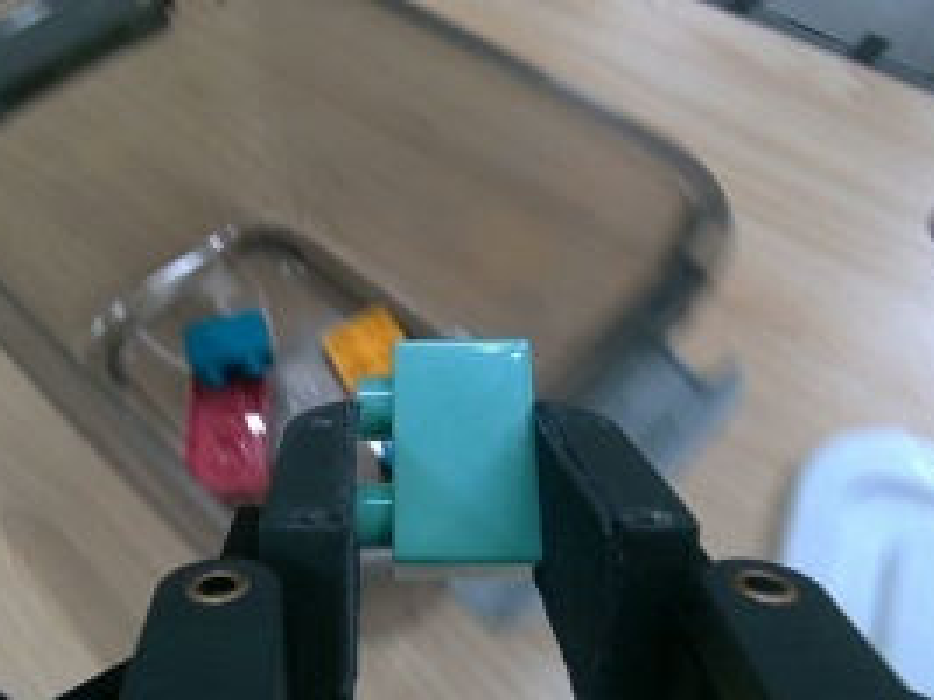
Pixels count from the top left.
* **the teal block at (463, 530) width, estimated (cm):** 1.7
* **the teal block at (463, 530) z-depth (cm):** 9.2
